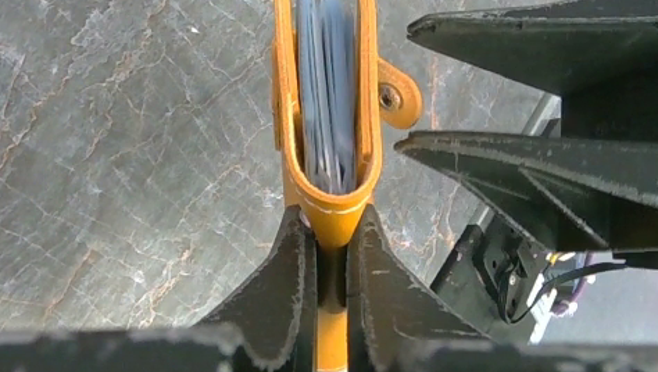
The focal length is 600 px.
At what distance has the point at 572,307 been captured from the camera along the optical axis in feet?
1.792

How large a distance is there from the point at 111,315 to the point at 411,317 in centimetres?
20.5

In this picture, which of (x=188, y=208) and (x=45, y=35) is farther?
(x=188, y=208)

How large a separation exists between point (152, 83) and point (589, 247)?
196mm

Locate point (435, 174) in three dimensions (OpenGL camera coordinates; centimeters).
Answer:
(7.5, 0.9, -42.4)

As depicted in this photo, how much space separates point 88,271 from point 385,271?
18.6cm

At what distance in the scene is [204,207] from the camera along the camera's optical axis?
0.952 ft

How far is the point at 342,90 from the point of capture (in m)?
0.123

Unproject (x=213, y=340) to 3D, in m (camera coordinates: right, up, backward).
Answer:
(-0.007, -0.009, -0.035)

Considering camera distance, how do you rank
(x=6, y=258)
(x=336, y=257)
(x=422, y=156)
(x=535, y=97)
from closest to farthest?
(x=336, y=257) < (x=422, y=156) < (x=6, y=258) < (x=535, y=97)

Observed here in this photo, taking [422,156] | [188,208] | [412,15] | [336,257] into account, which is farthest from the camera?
[412,15]

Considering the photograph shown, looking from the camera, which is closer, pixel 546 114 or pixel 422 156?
pixel 422 156

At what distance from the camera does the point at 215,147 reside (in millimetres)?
297

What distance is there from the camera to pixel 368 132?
0.388 ft

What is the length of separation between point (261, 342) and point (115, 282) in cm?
20.4

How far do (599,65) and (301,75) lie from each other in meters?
0.127

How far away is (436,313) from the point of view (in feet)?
0.275

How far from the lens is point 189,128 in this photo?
11.30 inches

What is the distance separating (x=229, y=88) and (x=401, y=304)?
23.6 centimetres

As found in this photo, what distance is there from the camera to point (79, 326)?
246mm

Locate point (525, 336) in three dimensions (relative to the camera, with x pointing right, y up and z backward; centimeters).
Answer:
(15.7, -12.0, -48.5)

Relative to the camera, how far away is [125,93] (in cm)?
26.5

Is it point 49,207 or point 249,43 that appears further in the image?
point 249,43
